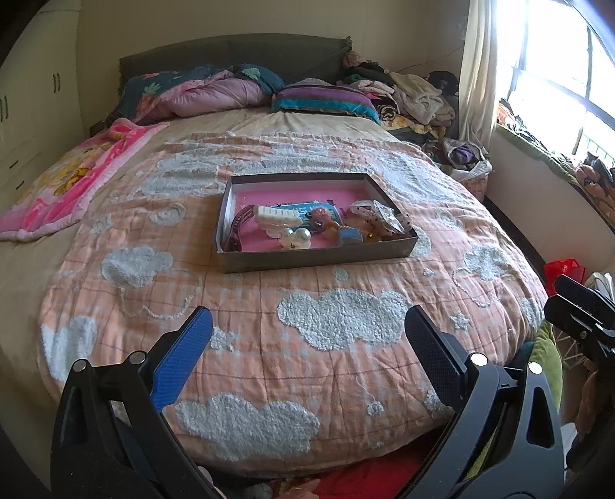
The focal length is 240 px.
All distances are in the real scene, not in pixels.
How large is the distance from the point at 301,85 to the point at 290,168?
0.938 metres

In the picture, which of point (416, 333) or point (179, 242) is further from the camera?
point (179, 242)

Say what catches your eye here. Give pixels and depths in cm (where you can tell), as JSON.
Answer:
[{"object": "peach checked bedspread", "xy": [346, 368], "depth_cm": 23.4}, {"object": "blue card", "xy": [303, 210]}, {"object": "cream hair clip", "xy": [277, 216], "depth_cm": 35.4}, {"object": "quilt", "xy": [338, 318], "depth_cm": 28.3}, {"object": "grey tray", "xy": [318, 258], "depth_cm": 32.5}]

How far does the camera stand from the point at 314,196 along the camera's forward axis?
477mm

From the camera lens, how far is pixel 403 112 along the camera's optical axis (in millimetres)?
1521

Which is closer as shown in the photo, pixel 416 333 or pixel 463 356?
pixel 463 356

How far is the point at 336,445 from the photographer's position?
0.192m

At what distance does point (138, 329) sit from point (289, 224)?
26.9cm

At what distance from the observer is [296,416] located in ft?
0.650

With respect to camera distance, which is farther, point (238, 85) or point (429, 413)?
point (238, 85)

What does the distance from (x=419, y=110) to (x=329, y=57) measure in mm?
930

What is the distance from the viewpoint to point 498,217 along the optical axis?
1.401 metres

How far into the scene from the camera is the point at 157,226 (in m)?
0.370

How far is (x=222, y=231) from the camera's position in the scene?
0.344 m

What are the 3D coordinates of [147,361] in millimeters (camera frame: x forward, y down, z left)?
(61, 41, 56)

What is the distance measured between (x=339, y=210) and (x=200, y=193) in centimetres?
29.1

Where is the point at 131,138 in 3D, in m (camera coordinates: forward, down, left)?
(0.710, -0.440, 0.729)

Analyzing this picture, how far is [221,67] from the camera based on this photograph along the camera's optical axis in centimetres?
113.7
